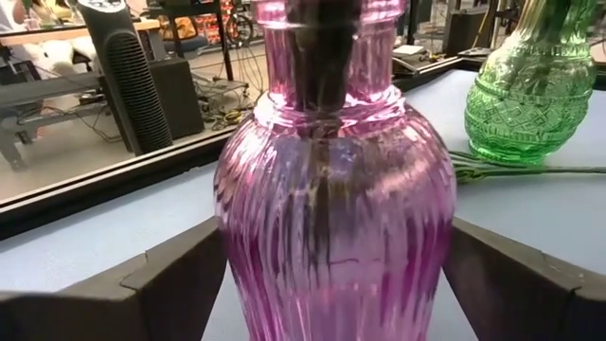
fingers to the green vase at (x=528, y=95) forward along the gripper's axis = 4.5in
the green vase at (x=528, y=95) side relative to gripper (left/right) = Right
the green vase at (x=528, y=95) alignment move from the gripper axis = Right by 5.5in, up by 1.4in
